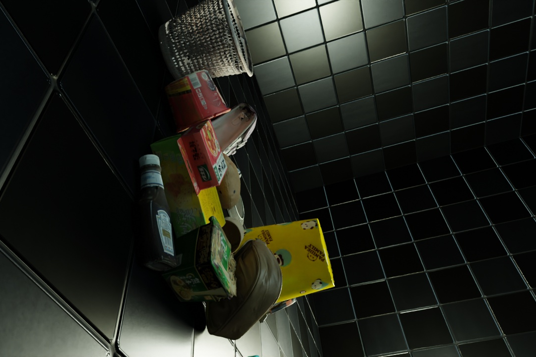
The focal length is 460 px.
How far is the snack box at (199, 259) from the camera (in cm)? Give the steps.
Edges: (211, 216), (211, 300)
Real size ≈ 14.9 cm
Apparent size = 300 − 216 = 84 px
Distance = focal length × real size / apparent size = 460 × 14.9 / 84 = 81.6 cm
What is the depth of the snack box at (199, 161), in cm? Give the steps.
Edges: (192, 126), (215, 187)
Real size ≈ 12.5 cm
Apparent size = √((215 − 192)² + (187 − 126)²) = 65 px
Distance = focal length × real size / apparent size = 460 × 12.5 / 65 = 88.5 cm
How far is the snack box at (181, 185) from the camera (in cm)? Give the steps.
Edges: (174, 135), (199, 226)
Real size ≈ 19.5 cm
Apparent size = √((199 − 174)² + (226 − 135)²) = 94 px
Distance = focal length × real size / apparent size = 460 × 19.5 / 94 = 95.4 cm
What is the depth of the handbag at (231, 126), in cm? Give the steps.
Edges: (217, 140), (257, 116)
Real size ≈ 12.4 cm
Apparent size = √((257 − 217)² + (140 − 116)²) = 47 px
Distance = focal length × real size / apparent size = 460 × 12.4 / 47 = 121.4 cm
